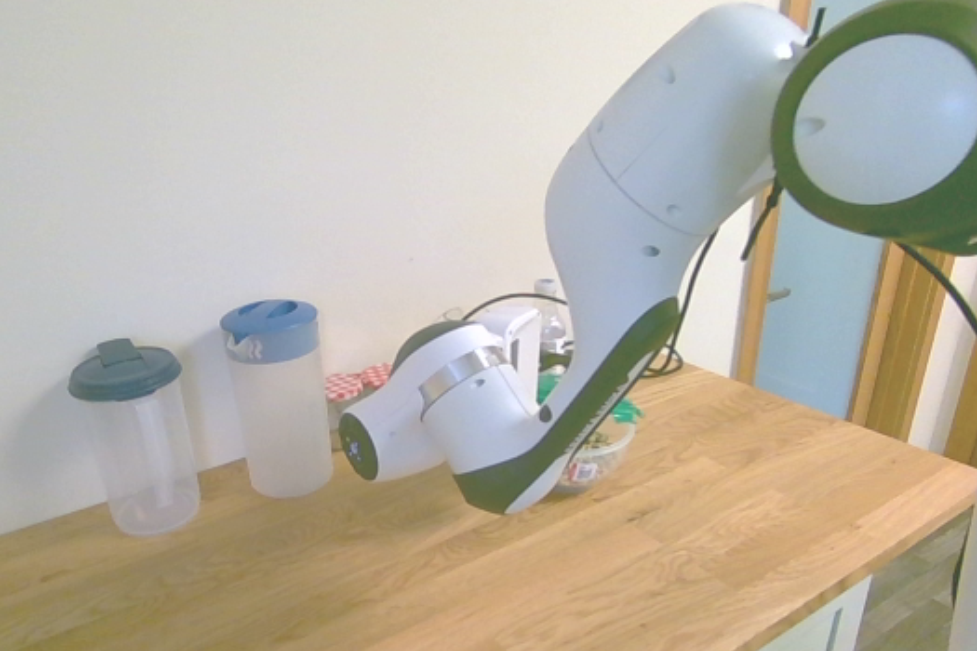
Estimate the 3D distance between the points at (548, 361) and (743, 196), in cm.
41.8
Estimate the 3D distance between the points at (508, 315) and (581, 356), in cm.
25.3
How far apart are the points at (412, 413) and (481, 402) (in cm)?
6.7
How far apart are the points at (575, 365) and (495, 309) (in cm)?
26.5
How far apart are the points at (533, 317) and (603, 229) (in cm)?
32.7
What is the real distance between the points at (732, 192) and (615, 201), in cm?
6.6
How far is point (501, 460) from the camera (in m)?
0.601
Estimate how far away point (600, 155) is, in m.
0.461
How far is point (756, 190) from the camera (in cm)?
43.8
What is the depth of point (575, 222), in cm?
47.8
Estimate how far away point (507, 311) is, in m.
0.779
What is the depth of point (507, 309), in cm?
78.4
